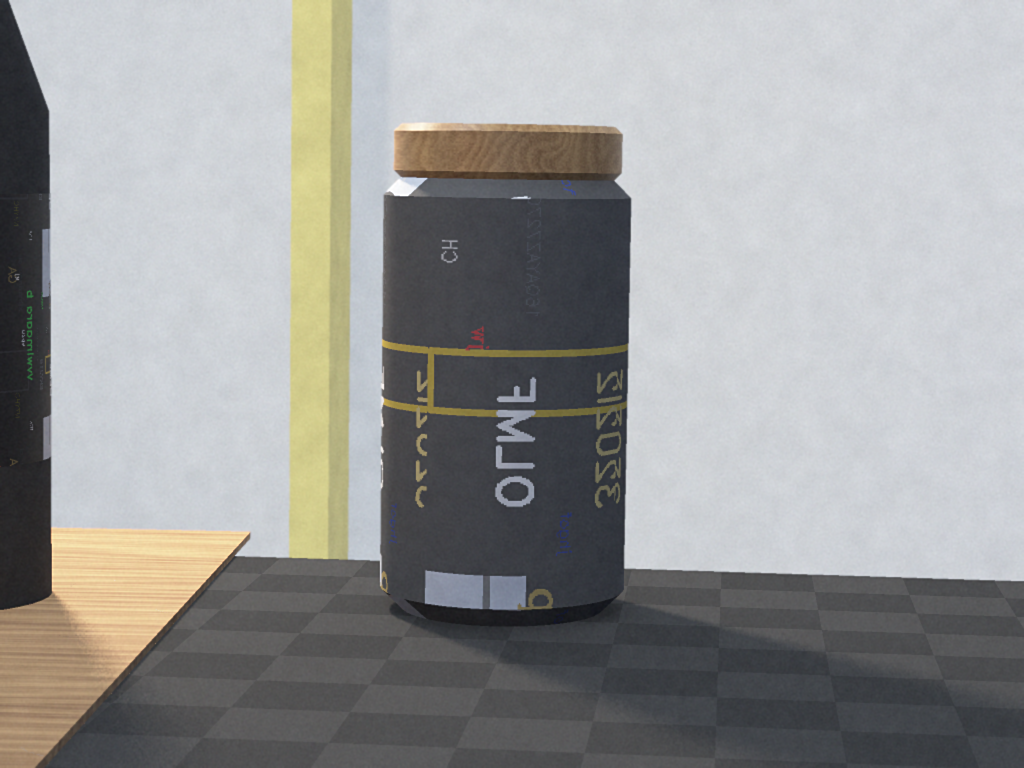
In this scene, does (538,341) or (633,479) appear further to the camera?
(633,479)

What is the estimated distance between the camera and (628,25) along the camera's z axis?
3795 mm

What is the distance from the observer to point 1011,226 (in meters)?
3.61

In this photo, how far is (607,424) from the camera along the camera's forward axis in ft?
2.07

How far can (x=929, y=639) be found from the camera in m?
0.62

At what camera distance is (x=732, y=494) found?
3804 millimetres

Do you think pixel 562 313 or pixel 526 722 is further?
pixel 562 313

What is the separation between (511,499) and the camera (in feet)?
2.02

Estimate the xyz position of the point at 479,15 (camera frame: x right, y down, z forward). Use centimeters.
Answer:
(-5.6, -63.2, 388.3)

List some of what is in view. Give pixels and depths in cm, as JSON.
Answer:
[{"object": "jar", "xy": [504, 373], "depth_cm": 61.3}]

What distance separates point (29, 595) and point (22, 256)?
0.10 m

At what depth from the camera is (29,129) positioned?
2.047 feet

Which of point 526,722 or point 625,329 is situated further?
point 625,329

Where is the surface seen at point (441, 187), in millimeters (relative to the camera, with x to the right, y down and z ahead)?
(-19, -54, 616)

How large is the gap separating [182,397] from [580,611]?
356.5cm

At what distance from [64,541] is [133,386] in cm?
347.7

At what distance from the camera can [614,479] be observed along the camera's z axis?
635 mm

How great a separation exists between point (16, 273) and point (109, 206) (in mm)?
3599
